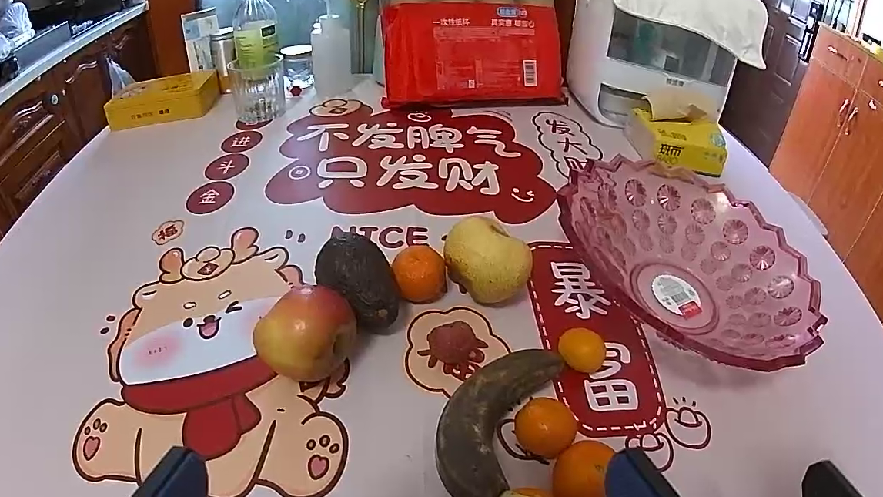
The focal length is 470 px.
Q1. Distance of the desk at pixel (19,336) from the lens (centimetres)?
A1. 34.9cm.

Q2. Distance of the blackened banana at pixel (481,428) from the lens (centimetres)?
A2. 27.2cm.

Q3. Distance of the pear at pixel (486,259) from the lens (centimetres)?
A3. 34.4cm.

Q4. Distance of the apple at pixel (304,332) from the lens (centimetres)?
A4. 29.1cm.

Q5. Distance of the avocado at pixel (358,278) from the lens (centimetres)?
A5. 33.7cm.

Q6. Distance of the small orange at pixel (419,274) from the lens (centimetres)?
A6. 36.3cm.

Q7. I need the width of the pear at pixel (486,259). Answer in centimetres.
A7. 7.3cm.

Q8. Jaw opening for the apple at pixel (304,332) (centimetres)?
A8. 6.1cm.

